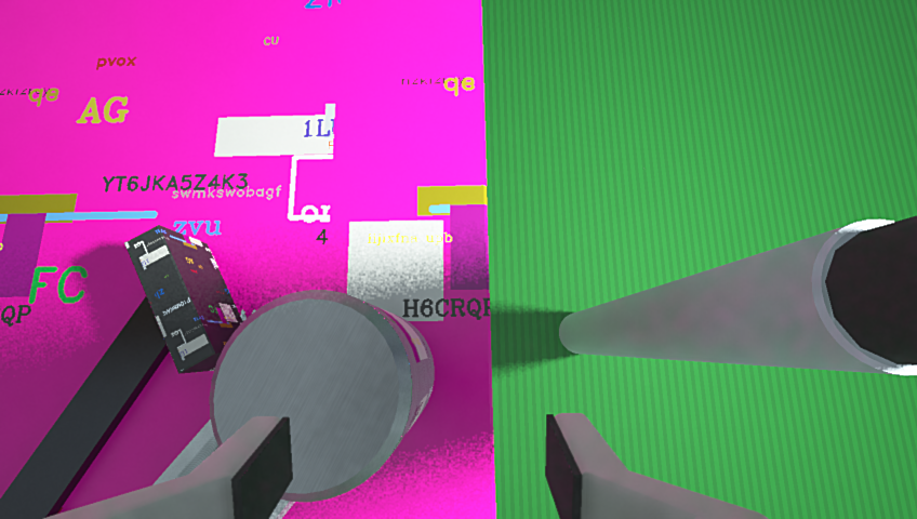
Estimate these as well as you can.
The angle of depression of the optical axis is 78°.
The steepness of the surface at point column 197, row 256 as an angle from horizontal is 90°.
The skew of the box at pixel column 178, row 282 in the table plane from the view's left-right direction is 60°.
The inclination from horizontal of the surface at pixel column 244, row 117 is 0°.
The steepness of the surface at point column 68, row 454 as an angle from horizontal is 0°.
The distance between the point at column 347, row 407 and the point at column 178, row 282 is 5.5 inches.
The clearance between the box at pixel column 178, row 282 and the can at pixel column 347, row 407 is 1.5 inches.
